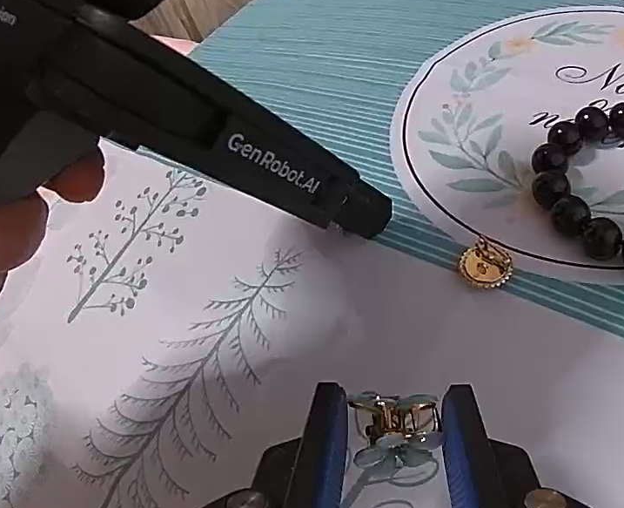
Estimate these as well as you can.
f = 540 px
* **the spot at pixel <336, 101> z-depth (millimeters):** 291
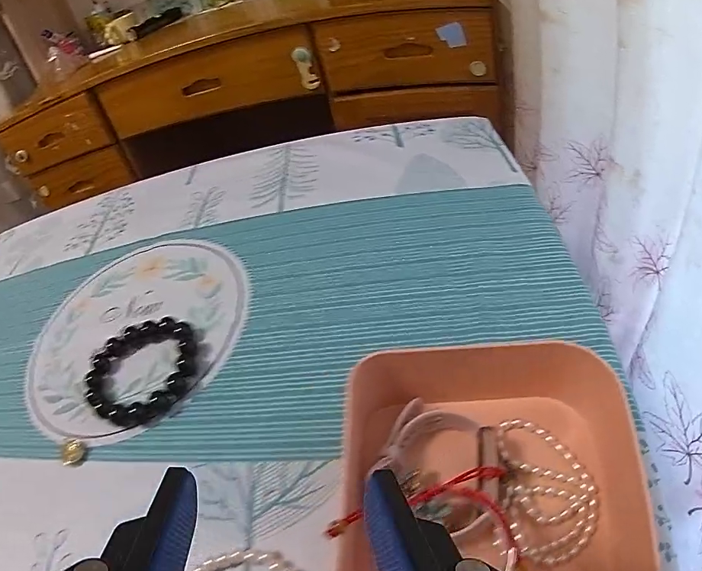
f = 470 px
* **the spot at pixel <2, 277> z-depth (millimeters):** 444
